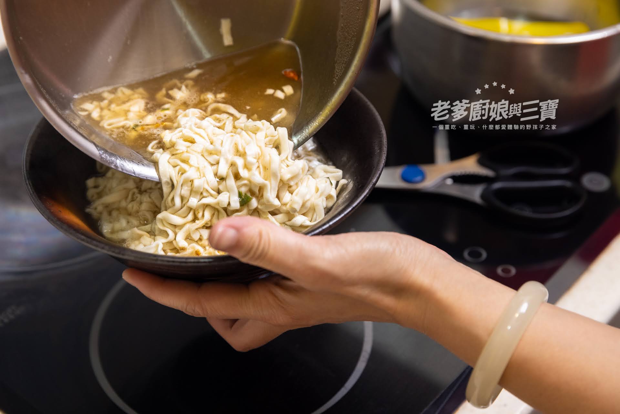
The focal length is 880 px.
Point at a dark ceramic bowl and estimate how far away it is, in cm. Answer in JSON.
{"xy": [76, 166], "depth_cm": 48.8}
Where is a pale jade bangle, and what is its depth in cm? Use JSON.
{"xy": [503, 344], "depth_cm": 41.0}
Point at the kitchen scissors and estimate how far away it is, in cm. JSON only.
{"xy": [503, 181], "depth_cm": 59.1}
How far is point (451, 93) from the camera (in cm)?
61.7
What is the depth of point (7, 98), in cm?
62.0
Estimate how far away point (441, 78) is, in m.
0.61
